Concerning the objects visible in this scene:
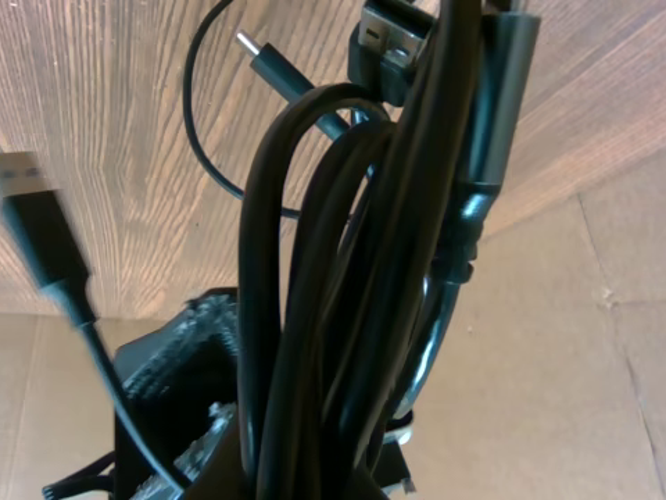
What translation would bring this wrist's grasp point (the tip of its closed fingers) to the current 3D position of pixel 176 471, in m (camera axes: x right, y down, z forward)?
(-0.037, 0.032, 0.035)

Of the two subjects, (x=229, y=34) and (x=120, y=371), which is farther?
(x=229, y=34)

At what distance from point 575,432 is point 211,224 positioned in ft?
1.461

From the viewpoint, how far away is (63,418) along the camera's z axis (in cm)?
82.9

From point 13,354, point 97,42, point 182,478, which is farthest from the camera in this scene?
point 13,354

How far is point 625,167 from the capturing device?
17.78 inches

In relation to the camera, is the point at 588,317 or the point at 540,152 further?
the point at 588,317

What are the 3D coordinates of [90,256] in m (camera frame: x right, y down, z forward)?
(-0.326, 0.009, 0.579)

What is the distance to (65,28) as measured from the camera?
0.243 m

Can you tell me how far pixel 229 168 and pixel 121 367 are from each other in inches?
10.20

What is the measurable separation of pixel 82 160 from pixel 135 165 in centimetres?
4.3

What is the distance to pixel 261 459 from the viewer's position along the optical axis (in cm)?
6.1

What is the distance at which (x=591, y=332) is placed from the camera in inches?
18.75

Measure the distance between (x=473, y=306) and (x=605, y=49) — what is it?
0.384 m

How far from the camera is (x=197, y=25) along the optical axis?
0.251 m

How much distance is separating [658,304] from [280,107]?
1.224ft

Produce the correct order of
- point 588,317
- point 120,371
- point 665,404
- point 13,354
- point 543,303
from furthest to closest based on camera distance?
point 13,354, point 543,303, point 588,317, point 665,404, point 120,371

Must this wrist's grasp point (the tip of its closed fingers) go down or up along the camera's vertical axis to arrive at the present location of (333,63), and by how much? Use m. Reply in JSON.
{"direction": "up", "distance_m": 0.153}

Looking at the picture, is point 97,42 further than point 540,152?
No

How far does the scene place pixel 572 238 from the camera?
1.654ft

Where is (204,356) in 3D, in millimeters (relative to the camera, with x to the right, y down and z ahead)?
(-48, 40, 166)

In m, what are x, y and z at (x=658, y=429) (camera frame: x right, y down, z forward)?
(0.283, 0.157, 0.417)

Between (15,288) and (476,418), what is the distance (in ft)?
2.389

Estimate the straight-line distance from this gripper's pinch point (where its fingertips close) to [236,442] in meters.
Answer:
0.028

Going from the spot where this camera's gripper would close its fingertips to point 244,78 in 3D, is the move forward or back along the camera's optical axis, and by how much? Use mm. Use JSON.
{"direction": "forward", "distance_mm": 199}

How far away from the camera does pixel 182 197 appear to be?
44.5 cm

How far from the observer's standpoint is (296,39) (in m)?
0.268
